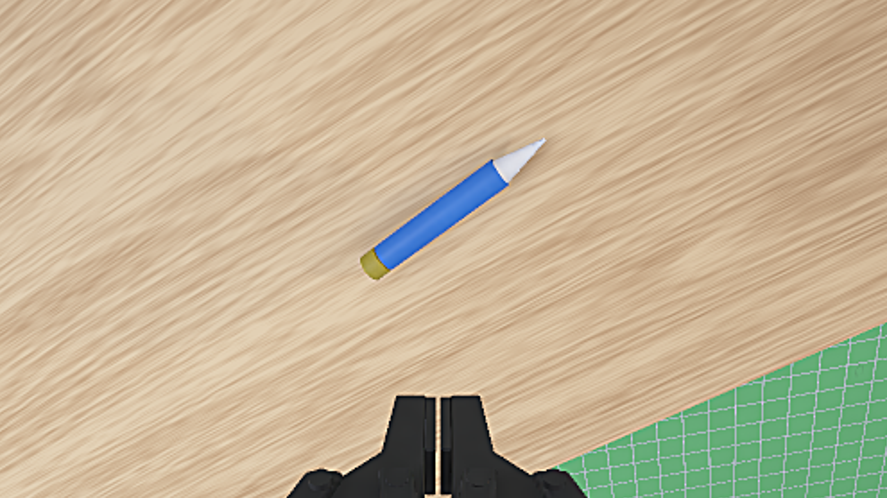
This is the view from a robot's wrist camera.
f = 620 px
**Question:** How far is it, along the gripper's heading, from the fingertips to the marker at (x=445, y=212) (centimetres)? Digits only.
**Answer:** 14.7

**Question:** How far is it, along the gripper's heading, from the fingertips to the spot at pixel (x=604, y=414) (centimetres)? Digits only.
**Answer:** 15.7

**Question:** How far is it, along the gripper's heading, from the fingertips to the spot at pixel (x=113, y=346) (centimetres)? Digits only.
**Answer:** 15.8

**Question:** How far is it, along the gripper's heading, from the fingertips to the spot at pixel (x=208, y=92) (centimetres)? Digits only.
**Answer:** 16.1

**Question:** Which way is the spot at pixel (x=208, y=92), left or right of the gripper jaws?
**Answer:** left

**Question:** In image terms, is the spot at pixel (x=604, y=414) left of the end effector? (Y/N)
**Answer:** N

